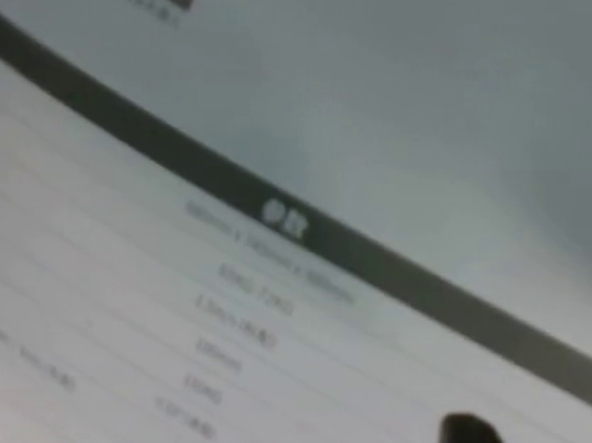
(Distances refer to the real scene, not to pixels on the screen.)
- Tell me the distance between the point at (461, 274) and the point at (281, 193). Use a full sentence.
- Going straight from the point at (461, 274) to the point at (281, 193) covers 3.8cm.
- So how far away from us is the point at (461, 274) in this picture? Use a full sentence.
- The camera is separated from the point at (461, 274) by 15.5cm.
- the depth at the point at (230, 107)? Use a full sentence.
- Along the camera's viewing axis, the point at (230, 107) is 17.1cm out.
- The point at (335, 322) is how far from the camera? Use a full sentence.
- The camera depth at the point at (335, 322) is 16.5cm.
